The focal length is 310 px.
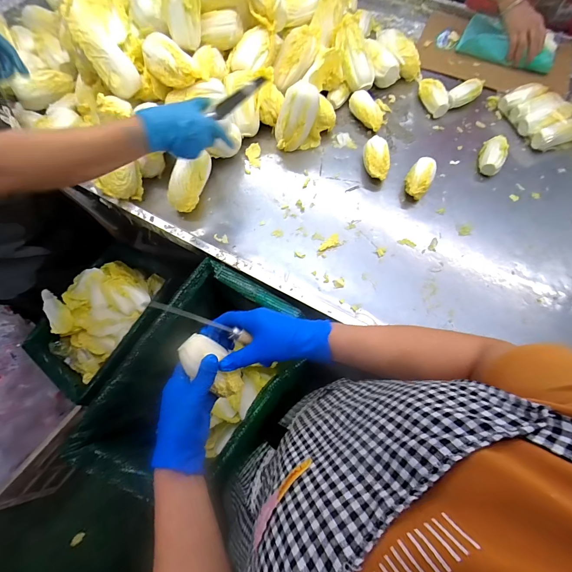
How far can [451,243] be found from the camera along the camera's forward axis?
25.68 inches

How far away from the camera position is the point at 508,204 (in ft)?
2.324

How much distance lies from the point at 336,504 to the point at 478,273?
1.907ft

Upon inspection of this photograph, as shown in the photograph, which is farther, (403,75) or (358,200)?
(403,75)

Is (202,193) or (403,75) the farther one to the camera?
(403,75)

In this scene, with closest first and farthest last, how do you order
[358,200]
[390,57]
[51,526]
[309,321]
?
[309,321] < [358,200] < [390,57] < [51,526]

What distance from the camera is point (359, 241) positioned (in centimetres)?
65.5

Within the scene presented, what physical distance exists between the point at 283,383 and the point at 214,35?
77.3cm

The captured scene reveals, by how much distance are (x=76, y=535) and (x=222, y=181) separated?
4.435 feet

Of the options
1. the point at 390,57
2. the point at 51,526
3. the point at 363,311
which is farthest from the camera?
the point at 51,526

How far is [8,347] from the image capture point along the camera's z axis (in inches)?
39.82

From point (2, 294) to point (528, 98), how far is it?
137.1 cm

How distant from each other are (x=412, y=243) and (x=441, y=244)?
60mm

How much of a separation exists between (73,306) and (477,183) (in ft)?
3.579

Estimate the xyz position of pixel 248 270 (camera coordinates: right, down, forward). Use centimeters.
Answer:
(-7.3, -3.0, 59.3)

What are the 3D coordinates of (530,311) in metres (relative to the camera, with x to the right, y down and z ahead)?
(0.489, 0.052, 0.619)

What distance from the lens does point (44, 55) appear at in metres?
0.829

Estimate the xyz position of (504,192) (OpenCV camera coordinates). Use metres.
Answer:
(0.508, -0.216, 0.718)

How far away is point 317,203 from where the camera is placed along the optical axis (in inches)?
27.43

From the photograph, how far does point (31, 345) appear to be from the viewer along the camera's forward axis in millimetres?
787

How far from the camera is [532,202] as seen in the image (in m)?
0.706

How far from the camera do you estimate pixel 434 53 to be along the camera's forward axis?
0.881 metres

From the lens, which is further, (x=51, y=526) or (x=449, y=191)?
(x=51, y=526)
